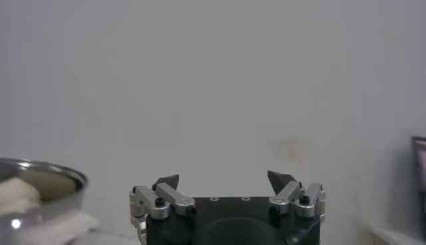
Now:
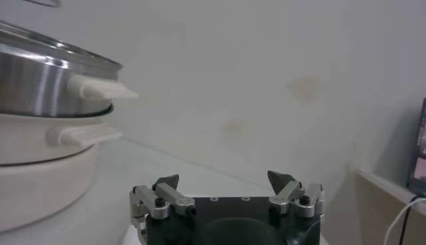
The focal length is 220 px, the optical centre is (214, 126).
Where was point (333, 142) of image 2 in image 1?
[332, 199]
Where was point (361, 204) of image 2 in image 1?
out of view
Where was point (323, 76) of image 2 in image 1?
[303, 134]
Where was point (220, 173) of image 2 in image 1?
out of view
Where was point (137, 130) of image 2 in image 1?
[126, 222]
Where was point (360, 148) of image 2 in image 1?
[363, 199]
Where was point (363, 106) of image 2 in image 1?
[352, 156]
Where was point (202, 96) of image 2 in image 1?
[186, 175]
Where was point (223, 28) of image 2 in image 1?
[195, 108]
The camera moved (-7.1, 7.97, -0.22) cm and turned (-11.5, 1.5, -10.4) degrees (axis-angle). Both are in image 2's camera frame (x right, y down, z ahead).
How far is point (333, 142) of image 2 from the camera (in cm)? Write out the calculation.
Same point in image 1: (332, 199)
Lens distortion: small
Without the rotation = (332, 199) rotated by (11.5, -1.5, 10.4) degrees = (309, 170)
Shift in y = 170 - 142 = 28 px
Pixels from centre = 170 - 126 = 44 px
Depth = (focal length · move down - pixels from centre · move ahead) / shift = (220 · 7.97 - 44 · (-0.22)) / 28 = (1753.4 - (-9.68)) / 28 = 1763.08 / 28 = 63.0 cm
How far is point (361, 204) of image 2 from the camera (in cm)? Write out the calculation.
Same point in image 1: out of view, so can't triangulate
Estimated depth ≈ 64.9 cm
